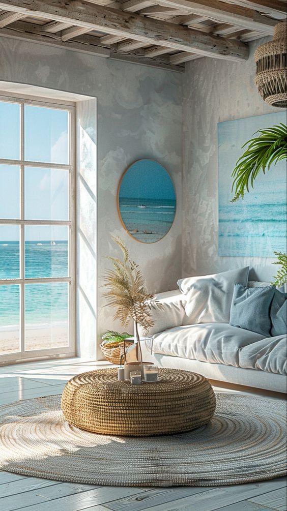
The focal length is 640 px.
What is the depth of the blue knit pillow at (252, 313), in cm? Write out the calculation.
Edge pixels: (269, 286), (264, 336)
Actual span ≈ 31.0 cm
Apparent span = √((269 - 264)² + (336 - 286)²) = 50 px
Depth = focal length × actual span / apparent span = 640 × 31.0 / 50 = 396.8 cm
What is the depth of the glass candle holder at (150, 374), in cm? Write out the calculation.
Edge pixels: (151, 365), (151, 382)
Actual span ≈ 7.6 cm
Apparent span = 382 - 365 = 17 px
Depth = focal length × actual span / apparent span = 640 × 7.6 / 17 = 286.1 cm
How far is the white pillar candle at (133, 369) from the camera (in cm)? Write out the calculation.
Edge pixels: (124, 371), (143, 371)
Actual span ≈ 8.6 cm
Apparent span = 143 - 124 = 19 px
Depth = focal length × actual span / apparent span = 640 × 8.6 / 19 = 289.7 cm
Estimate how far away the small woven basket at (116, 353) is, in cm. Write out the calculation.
Edge pixels: (100, 344), (132, 344)
Actual span ≈ 22.8 cm
Apparent span = 132 - 100 = 32 px
Depth = focal length × actual span / apparent span = 640 × 22.8 / 32 = 456.0 cm
